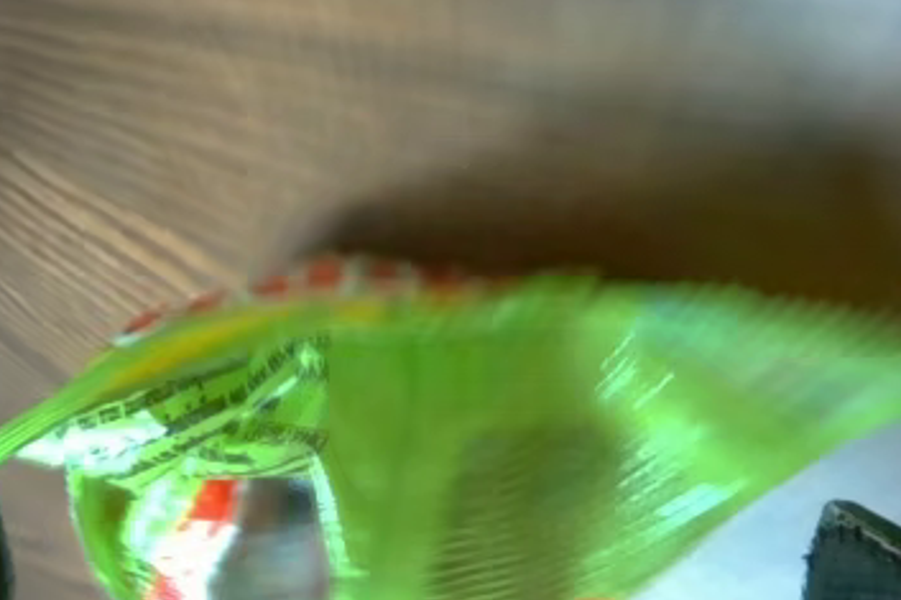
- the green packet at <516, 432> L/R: Right
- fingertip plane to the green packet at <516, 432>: 42 millimeters
